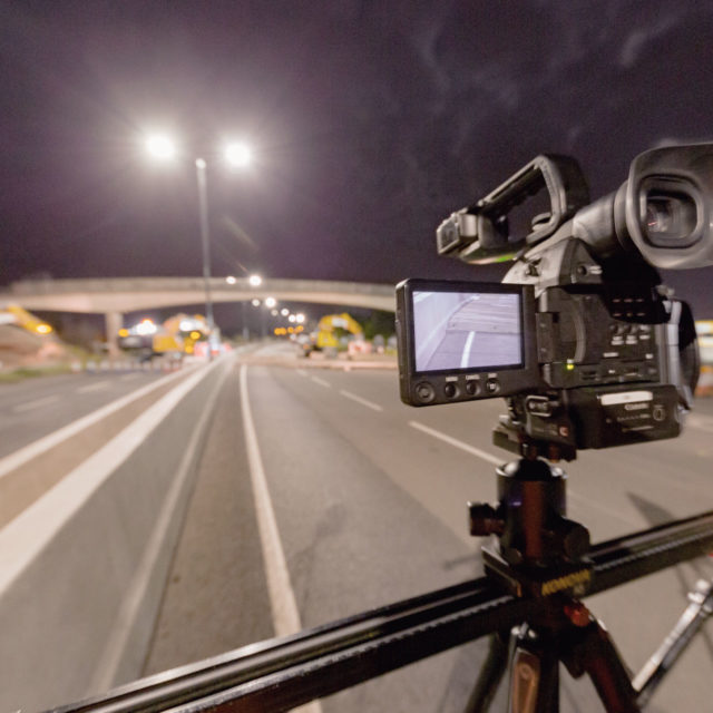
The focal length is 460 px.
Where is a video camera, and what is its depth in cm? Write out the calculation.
Pixel: (568, 306)
Endpoints: (412, 404), (711, 184)
Apparent span = √((711 - 412)² + (404 - 184)²) = 371 px
True span ≈ 31.3 cm
Distance = focal length · true span / apparent span = 460 · 31.3 / 371 = 38.8 cm
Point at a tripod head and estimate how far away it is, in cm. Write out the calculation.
Pixel: (533, 531)
Endpoints: (508, 464), (554, 592)
Apparent span = √((554 - 508)² + (592 - 464)²) = 136 px
True span ≈ 11.6 cm
Distance = focal length · true span / apparent span = 460 · 11.6 / 136 = 39.2 cm
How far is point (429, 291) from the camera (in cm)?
36.1
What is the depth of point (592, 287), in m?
0.389
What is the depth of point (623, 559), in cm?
42.6
